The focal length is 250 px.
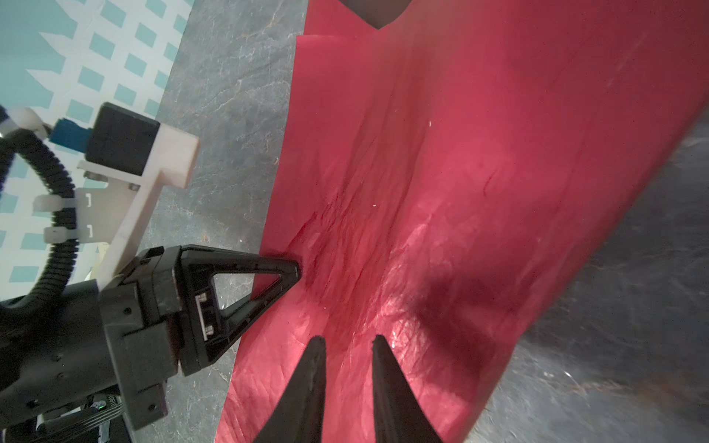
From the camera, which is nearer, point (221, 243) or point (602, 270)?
point (602, 270)

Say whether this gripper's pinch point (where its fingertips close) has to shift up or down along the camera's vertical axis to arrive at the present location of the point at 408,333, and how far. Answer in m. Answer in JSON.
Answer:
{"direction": "down", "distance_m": 0.022}

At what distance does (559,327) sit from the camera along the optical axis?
0.126 m

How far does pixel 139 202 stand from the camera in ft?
0.439

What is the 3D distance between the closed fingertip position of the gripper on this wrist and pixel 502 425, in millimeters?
106

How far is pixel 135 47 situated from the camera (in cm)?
50.1

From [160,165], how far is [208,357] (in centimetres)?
10.9

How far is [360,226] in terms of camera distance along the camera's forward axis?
0.607 ft

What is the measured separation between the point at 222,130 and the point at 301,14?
0.169m

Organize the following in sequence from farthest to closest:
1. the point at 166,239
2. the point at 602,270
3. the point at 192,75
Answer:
1. the point at 192,75
2. the point at 166,239
3. the point at 602,270

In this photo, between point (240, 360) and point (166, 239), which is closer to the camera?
point (240, 360)

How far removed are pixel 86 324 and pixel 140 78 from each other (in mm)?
590

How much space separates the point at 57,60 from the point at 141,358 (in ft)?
1.970

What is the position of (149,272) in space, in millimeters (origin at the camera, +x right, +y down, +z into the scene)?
(-99, 28, 123)

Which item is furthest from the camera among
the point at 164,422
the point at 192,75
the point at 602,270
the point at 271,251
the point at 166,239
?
the point at 192,75

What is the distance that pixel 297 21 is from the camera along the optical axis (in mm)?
292

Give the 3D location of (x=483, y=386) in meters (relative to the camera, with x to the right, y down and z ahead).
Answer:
(0.075, 0.090, 0.137)

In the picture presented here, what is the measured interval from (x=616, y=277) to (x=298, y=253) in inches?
7.48

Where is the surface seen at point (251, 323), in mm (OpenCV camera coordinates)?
(-67, 72, 171)

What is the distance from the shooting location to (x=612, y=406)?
0.369ft

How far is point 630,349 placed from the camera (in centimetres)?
11.3

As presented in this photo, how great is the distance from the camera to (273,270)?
182 millimetres

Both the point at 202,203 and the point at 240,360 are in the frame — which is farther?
the point at 202,203

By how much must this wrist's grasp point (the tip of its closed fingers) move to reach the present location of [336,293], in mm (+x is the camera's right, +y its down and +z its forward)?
(-8, 8, 96)

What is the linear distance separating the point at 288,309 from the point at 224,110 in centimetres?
27.8

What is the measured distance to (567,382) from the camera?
0.398ft

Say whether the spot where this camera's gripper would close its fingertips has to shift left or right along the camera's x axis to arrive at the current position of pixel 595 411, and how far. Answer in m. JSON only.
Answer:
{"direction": "right", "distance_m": 0.115}
